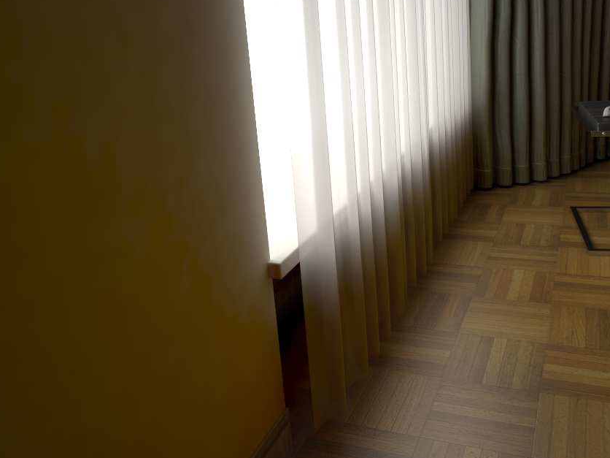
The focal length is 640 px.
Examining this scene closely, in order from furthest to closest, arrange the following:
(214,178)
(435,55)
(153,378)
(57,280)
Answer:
(435,55)
(214,178)
(153,378)
(57,280)

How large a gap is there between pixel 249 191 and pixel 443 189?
151 cm

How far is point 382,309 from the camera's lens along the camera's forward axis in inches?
76.6

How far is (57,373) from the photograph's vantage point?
2.97 feet

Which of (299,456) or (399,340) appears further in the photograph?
(399,340)

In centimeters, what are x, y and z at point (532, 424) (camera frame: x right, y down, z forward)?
(55, 47, 161)

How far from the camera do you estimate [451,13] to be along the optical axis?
2636mm

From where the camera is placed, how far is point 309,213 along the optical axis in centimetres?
145

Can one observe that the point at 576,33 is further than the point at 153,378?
Yes

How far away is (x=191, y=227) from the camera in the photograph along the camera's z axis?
3.84ft

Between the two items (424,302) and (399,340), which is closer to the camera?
(399,340)

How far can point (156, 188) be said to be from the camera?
107 centimetres

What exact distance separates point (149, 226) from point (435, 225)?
1.77 meters

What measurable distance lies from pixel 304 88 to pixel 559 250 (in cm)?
163

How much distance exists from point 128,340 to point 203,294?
0.22 metres

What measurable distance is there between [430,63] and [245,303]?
1.45 meters

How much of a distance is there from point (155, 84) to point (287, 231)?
0.67 metres

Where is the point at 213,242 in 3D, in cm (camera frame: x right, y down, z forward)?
(-17, 2, 124)

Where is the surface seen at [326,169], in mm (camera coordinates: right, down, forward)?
(48, -133, 1443)

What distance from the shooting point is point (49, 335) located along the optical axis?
2.90 ft

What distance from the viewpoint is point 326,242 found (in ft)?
4.89

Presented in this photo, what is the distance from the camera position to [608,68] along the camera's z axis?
139 inches

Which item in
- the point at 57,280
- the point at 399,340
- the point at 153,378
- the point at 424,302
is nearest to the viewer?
the point at 57,280
